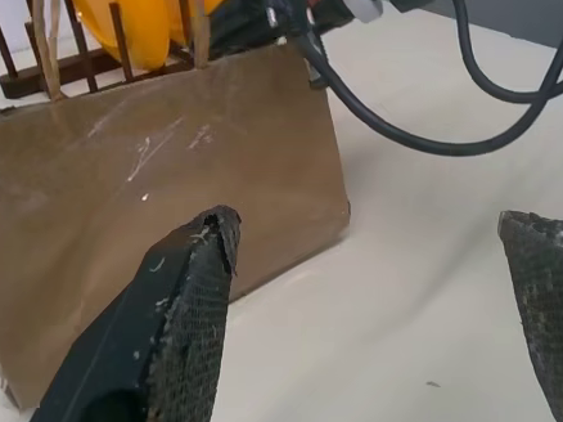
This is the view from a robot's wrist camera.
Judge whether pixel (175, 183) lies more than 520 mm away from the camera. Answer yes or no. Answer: no
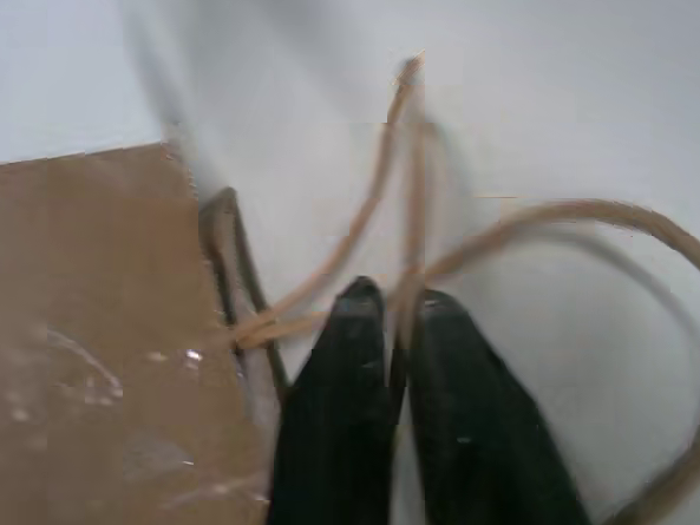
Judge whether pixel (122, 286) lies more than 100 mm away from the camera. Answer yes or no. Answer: yes
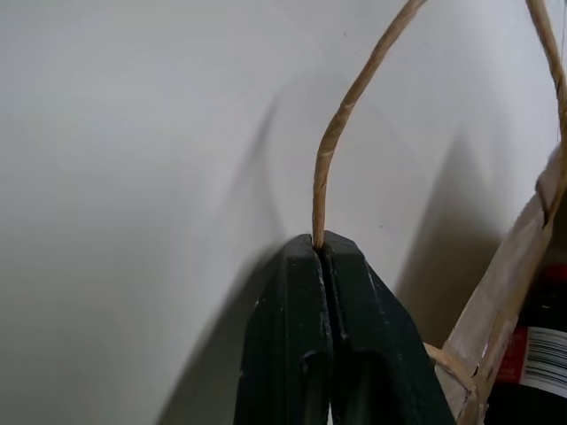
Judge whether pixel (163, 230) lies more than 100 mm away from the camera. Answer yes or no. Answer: no
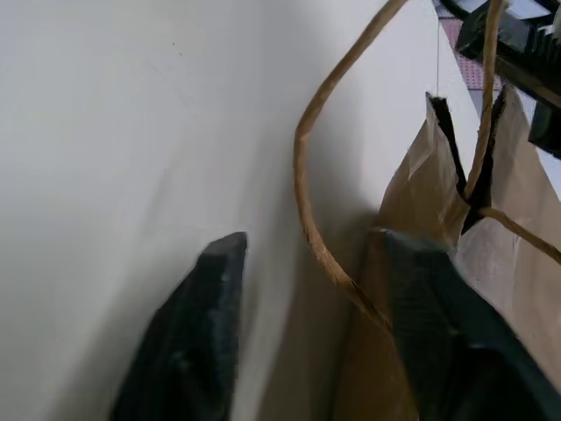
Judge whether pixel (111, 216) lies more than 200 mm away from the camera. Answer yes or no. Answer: no
